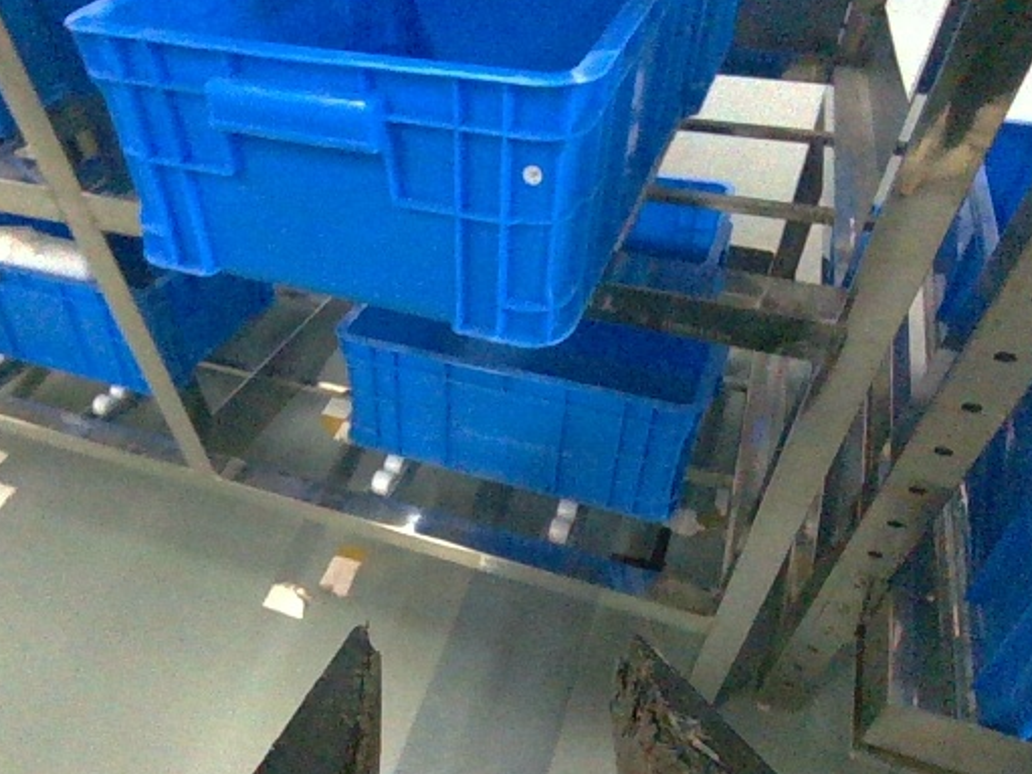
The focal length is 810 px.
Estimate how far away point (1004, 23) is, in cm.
38.4
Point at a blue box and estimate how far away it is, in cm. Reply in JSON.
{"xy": [425, 142], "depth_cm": 43.3}
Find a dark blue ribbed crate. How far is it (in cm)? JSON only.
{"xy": [586, 419], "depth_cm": 88.0}
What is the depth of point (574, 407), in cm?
87.5
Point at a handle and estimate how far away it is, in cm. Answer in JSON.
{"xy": [241, 110], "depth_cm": 44.6}
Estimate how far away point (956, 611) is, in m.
0.763
